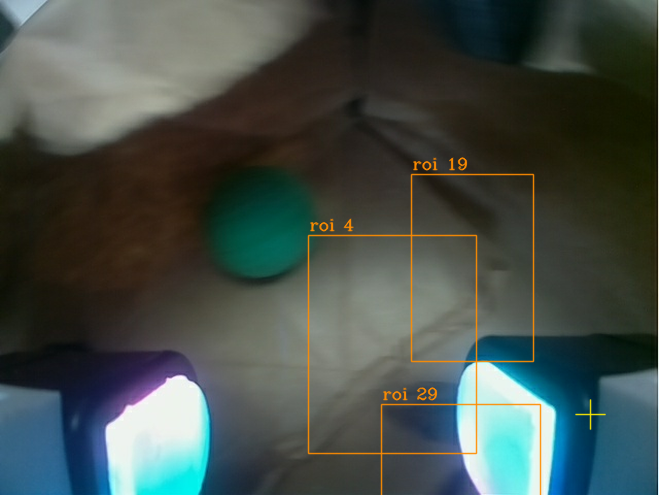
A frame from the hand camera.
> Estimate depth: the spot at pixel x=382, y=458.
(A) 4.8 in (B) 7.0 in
A
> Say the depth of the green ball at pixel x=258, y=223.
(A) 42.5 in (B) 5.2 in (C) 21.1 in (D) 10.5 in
B
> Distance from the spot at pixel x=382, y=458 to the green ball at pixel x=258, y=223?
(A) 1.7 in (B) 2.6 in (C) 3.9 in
C
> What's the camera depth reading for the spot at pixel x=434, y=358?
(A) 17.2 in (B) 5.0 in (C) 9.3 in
B
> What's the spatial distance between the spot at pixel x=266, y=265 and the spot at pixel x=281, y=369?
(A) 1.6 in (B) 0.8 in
A
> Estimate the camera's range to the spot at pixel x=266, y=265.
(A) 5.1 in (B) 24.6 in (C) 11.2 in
A
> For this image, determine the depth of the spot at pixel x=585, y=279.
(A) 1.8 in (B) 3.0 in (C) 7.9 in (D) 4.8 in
D
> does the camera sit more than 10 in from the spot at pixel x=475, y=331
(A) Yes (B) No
B
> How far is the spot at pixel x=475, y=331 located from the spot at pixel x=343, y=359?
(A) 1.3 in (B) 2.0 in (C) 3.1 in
B
